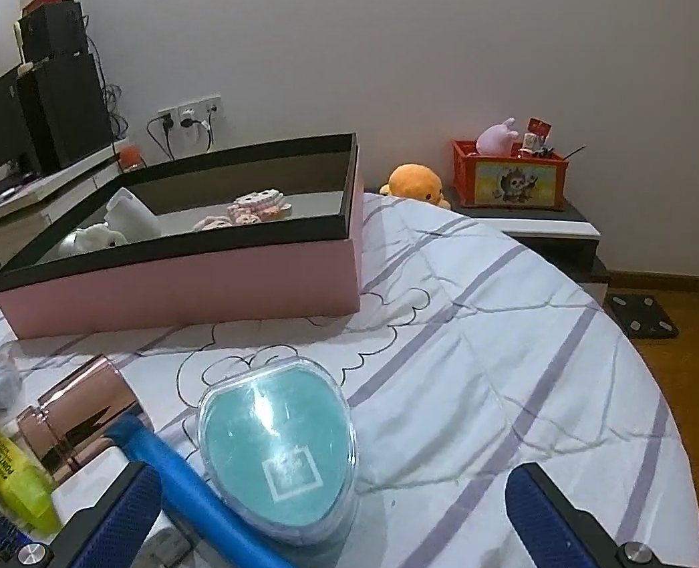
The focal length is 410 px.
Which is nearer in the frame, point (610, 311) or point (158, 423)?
point (158, 423)

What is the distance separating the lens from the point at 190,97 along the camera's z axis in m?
1.217

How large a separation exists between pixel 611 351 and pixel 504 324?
61 mm

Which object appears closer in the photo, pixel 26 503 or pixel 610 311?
pixel 26 503

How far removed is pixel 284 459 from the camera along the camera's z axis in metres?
0.118

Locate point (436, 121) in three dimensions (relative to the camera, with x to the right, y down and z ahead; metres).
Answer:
(0.275, -0.525, 1.231)

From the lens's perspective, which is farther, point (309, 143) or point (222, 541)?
point (309, 143)

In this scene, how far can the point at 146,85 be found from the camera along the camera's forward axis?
3.891 feet

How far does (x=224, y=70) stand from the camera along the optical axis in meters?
1.168

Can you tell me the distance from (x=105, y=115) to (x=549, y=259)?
1468 millimetres

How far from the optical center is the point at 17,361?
22.4 centimetres

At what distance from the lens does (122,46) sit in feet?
3.610

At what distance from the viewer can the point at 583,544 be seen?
0.200 ft

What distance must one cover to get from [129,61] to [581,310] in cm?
150.7

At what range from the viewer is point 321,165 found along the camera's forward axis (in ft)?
1.332

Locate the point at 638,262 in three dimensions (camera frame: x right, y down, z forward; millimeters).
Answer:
(1181, -139, 1390)

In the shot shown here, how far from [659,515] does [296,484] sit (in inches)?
5.35

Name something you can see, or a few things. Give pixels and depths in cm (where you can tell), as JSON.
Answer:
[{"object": "blue plastic tube", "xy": [225, 509], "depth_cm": 11.1}, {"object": "clear shell", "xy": [281, 449]}]
